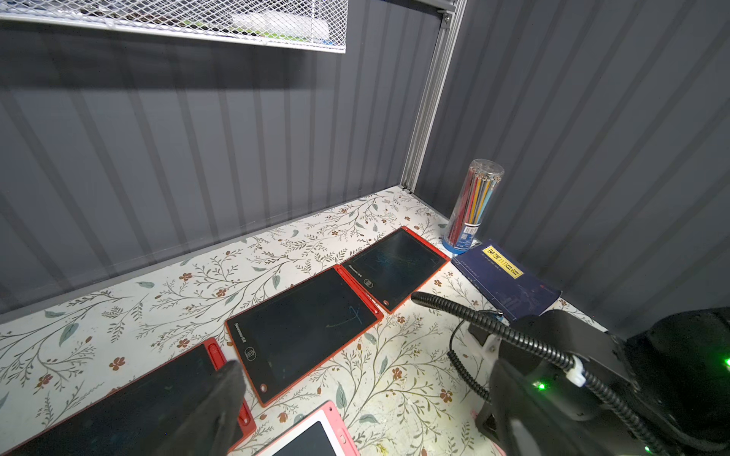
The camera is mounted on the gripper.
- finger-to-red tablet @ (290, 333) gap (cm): 34
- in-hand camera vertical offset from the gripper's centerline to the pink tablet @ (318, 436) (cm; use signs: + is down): 27
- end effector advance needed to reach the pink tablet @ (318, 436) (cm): 11
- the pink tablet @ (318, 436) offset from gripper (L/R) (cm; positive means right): -6
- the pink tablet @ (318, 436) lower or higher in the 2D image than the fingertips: lower
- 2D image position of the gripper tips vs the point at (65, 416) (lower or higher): higher
